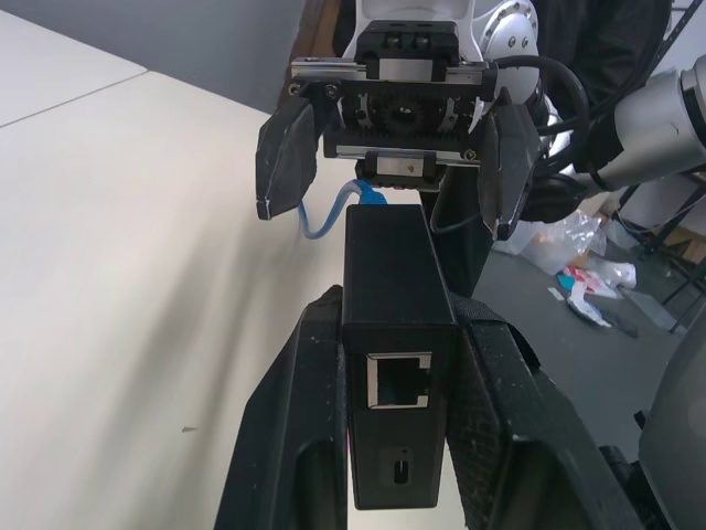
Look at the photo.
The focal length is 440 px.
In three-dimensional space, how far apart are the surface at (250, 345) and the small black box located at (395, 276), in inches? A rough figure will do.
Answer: My estimate is 8 inches.
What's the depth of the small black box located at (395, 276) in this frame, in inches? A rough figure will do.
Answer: Looks like 3 inches.
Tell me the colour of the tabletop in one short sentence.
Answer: The tabletop is white.
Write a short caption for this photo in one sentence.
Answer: A robot gripper holds a small device with a port above a table while a second gripper faces it.
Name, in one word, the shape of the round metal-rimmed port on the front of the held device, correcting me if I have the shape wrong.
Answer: Square
